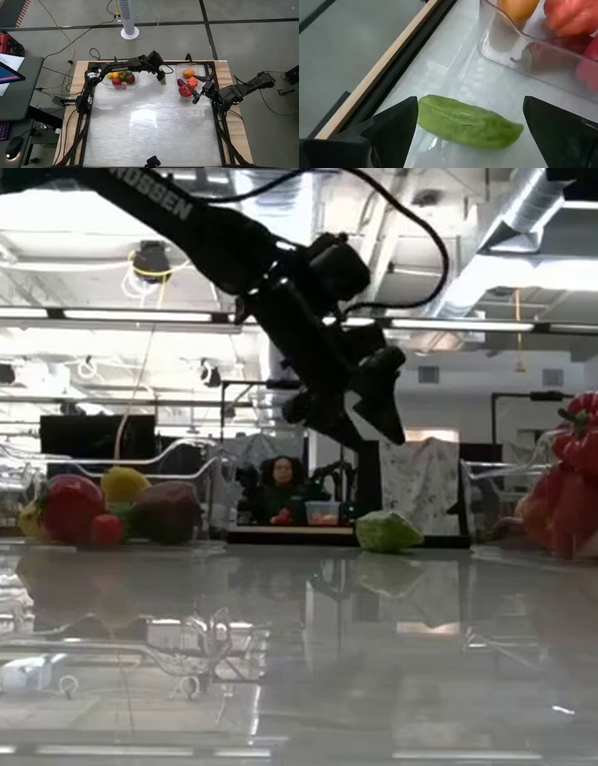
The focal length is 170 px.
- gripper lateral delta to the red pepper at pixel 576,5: 0.139 m right
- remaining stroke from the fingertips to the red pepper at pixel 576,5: 0.127 m
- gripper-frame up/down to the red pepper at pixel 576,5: 0.066 m up
